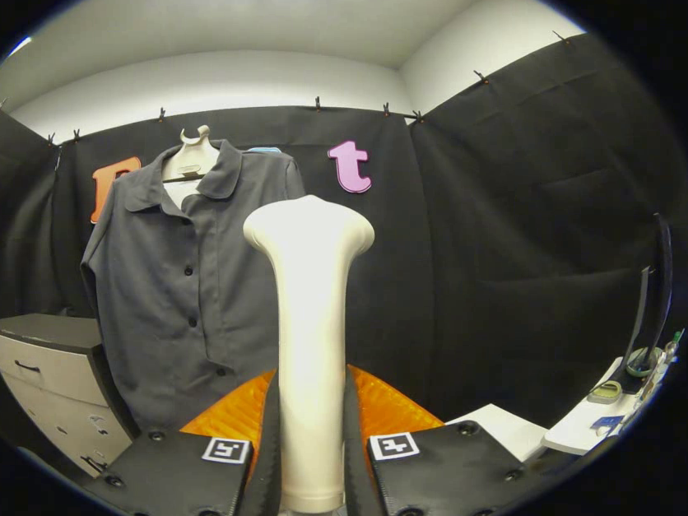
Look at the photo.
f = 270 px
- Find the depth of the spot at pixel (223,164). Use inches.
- ~17.7 inches
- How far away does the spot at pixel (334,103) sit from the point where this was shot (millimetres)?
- ~1314 millimetres
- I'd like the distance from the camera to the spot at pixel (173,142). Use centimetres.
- ~98.4 centimetres
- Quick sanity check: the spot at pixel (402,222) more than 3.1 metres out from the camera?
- No
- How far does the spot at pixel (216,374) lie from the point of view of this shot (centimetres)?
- ~38.2 centimetres
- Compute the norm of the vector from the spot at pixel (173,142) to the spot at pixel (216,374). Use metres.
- ~1.210 metres
